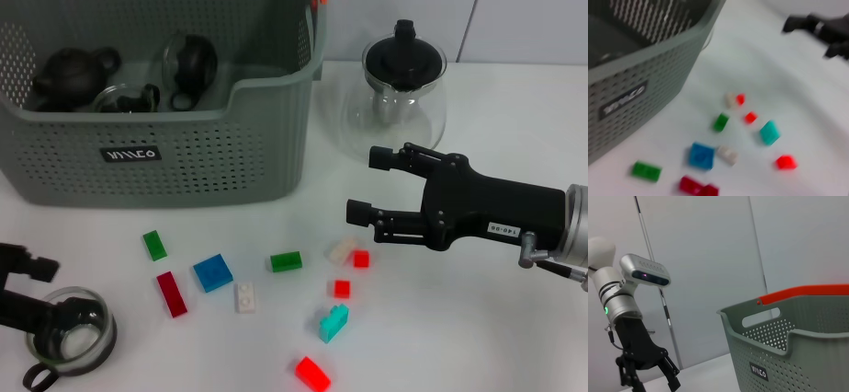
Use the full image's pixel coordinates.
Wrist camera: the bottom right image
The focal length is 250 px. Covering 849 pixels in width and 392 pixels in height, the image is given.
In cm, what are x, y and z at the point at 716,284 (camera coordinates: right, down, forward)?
(-1.4, -3.6, 81.6)

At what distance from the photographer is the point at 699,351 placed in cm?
81.3

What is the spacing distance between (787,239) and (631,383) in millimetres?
545

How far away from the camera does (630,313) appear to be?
1.688 feet

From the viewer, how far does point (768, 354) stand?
1.236 ft

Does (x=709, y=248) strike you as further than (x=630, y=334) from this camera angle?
Yes

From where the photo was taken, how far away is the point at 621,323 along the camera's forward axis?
500mm

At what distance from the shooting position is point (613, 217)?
715 mm

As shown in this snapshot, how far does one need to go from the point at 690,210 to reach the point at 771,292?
1.240 feet

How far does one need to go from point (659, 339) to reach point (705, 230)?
374 millimetres

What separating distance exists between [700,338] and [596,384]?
13.09 inches

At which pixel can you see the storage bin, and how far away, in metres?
(800, 359), 0.311 metres

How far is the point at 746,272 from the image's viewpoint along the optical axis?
84.4 cm

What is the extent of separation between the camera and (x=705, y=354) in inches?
32.28

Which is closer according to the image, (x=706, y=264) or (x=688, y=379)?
(x=688, y=379)

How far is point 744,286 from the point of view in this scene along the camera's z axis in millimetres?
846

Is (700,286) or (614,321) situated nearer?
(614,321)

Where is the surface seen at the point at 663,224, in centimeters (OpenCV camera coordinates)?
(-17.5, -21.4, 75.4)
